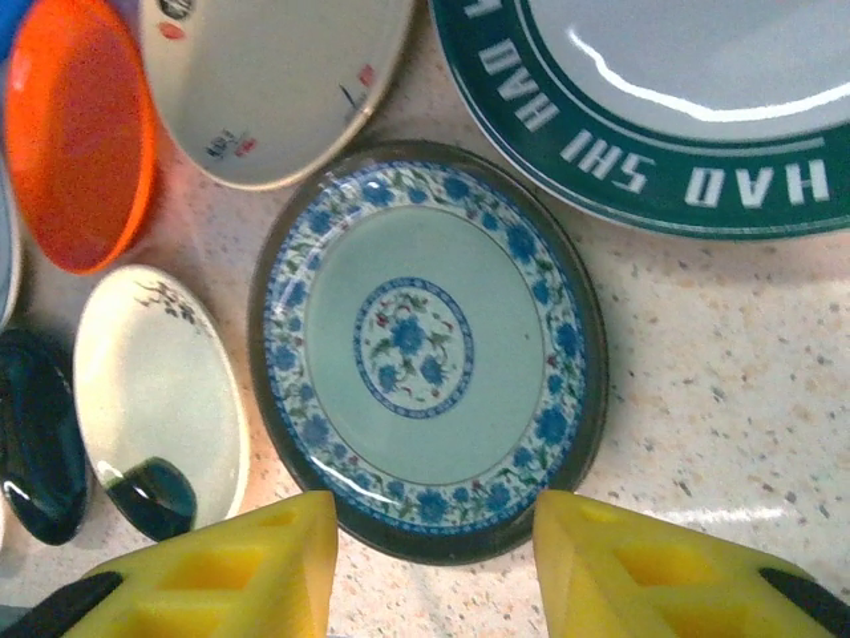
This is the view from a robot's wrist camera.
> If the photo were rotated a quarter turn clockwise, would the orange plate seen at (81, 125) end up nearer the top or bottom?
top
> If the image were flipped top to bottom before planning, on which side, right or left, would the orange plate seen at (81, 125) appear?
left
